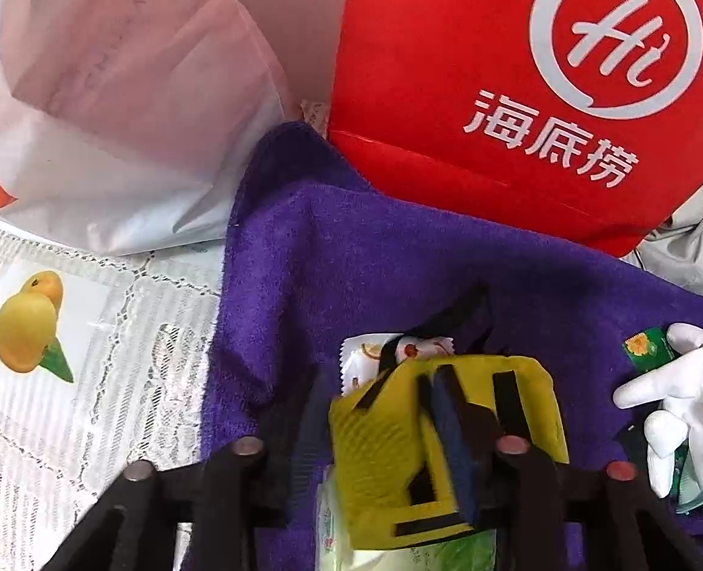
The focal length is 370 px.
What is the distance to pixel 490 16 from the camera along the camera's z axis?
110mm

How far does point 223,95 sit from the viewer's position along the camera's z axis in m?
0.137

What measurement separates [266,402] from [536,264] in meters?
0.161

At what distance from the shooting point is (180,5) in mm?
93

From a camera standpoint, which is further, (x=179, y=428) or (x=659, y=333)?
(x=659, y=333)

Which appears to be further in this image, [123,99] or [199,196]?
[199,196]

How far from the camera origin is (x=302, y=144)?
182 millimetres

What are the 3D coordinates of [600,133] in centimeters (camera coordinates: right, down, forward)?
(12.0, -7.4, 14.0)

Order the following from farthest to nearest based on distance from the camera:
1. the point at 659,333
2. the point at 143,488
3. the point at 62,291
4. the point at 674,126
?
the point at 659,333
the point at 62,291
the point at 674,126
the point at 143,488

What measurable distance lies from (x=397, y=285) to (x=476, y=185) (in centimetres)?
7.1

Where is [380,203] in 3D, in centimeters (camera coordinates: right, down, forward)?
(1.4, -4.1, 18.4)

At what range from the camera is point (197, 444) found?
153 millimetres

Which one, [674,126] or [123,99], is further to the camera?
[674,126]

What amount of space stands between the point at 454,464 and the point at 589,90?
15.8cm

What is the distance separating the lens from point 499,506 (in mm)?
63

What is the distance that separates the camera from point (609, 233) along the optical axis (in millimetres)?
197

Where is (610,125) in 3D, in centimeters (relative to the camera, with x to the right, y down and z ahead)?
(12.2, -7.7, 13.4)

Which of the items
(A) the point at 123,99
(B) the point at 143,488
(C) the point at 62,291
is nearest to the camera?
(B) the point at 143,488

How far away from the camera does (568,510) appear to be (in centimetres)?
6.1

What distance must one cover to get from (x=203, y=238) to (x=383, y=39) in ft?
0.432

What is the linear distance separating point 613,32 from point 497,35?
50mm

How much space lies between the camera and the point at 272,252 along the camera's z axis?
0.541 ft

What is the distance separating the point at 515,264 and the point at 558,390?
3.10 inches
